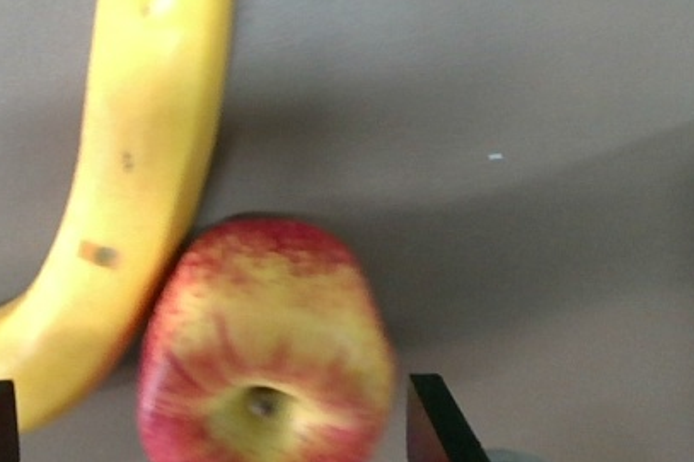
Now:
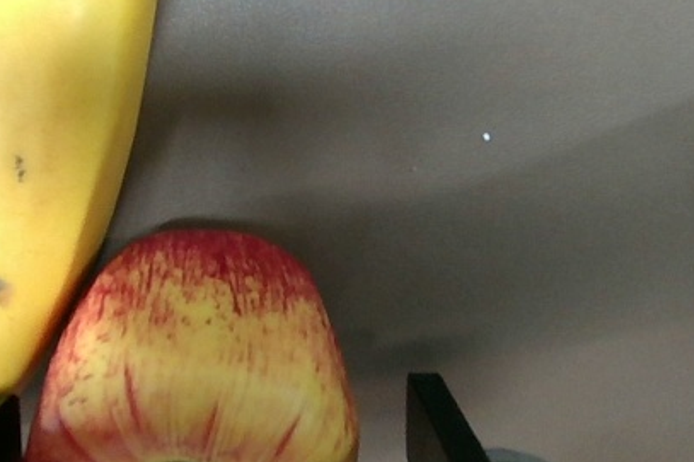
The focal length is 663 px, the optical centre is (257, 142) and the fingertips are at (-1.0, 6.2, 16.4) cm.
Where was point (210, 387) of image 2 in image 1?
[279, 326]
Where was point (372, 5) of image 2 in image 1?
[405, 48]
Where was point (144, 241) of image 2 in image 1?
[220, 227]
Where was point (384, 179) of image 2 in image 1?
[411, 186]
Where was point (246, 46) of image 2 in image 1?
[303, 75]
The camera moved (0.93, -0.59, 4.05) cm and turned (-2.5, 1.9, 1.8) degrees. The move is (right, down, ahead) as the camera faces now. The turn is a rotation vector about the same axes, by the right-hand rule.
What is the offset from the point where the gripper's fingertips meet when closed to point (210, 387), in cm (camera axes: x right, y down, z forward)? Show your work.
Match in image 1: (279, 326)
Lens distortion: small
Without the rotation = (279, 326) rotated by (2.5, -1.9, -1.8) degrees = (262, 295)
Shift in y = 295 - 387 = -92 px
Pixels from centre = 295 - 142 = 153 px
Depth = (focal length · move down - pixels from centre · move ahead) / shift = (663 · (-0.59) - 153 · 4.05) / (-92) = (-391.17 - 619.65) / (-92) = -1010.82 / (-92) = 11.0 cm
Right of the camera = (x - centre x) · depth / focal length = (210 - 257) · 11.0 / 663 = -0.8 cm
Down from the camera = (y - centre y) · depth / focal length = (387 - 142) · 11.0 / 663 = 4.1 cm
Offset = (right, down, depth) - fingertips = (-0.8, 4.1, 11.0) - (-1.0, 6.2, 16.4) = (0.2, -2.1, -5.4) cm
If I closed now, would that point be between the fingertips? no
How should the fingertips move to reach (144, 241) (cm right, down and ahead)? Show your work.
Match in image 1: (220, 227)
Lens distortion: small
Without the rotation = (220, 227) rotated by (2.5, -1.9, -1.8) degrees = (200, 199)
Shift in x = 200 - 144 = 56 px
Pixels from centre = 200 - 257 = -57 px
Depth = (focal length · move right - pixels from centre · move ahead) / shift = (663 · 0.93 - (-57) · 4.05) / 56 = (616.59 - (-230.85)) / 56 = 847.44 / 56 = 15.1 cm
Right of the camera = (x - centre x) · depth / focal length = (144 - 257) · 15.1 / 663 = -2.6 cm
Down from the camera = (y - centre y) · depth / focal length = (241 - 142) · 15.1 / 663 = 2.3 cm
Offset = (right, down, depth) - fingertips = (-2.6, 2.3, 15.1) - (-1.0, 6.2, 16.4) = (-1.6, -3.9, -1.3) cm
If I closed now, would that point be between the fingertips? no
